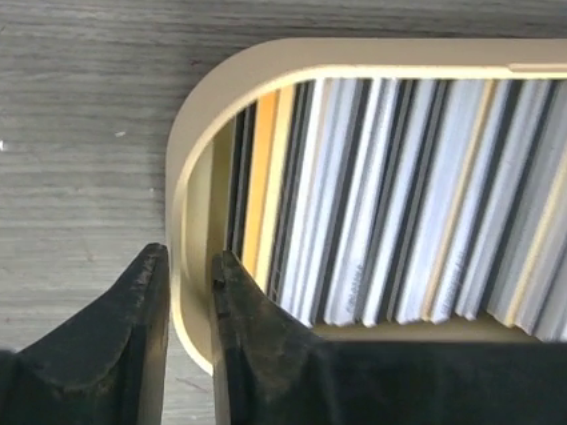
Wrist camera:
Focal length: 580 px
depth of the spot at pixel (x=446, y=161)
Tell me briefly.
Roughly 17.4 cm.

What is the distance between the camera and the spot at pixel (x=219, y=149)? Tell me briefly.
Somewhere near 16.0 cm.

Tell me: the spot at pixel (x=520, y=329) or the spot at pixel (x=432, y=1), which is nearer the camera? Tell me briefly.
The spot at pixel (x=432, y=1), by the look of it.

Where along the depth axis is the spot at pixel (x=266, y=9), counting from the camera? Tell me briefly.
16.7 cm or so.

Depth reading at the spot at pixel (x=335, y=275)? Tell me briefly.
18.6 cm.

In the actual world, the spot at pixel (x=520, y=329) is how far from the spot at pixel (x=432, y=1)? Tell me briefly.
Estimated: 11.2 cm.

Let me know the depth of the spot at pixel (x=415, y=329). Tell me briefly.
About 20.2 cm.

